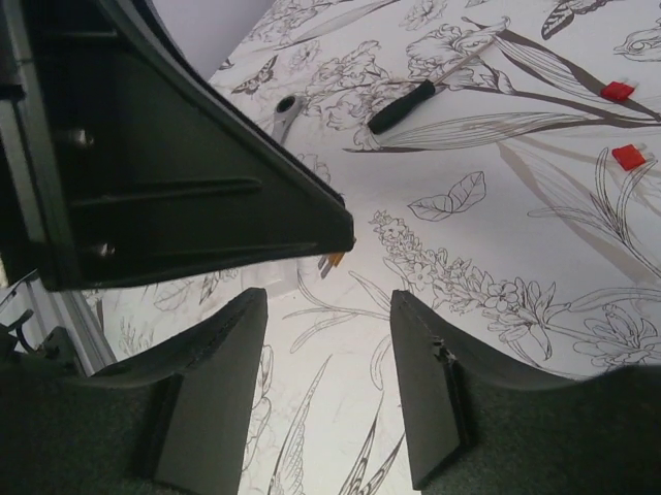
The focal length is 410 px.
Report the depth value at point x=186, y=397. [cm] 6.6
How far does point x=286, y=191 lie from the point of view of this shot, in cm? 12.4
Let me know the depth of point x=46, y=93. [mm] 93
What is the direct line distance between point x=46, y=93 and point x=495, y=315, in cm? 26.3
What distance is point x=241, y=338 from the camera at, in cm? 10.4
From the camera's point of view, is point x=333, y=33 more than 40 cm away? yep
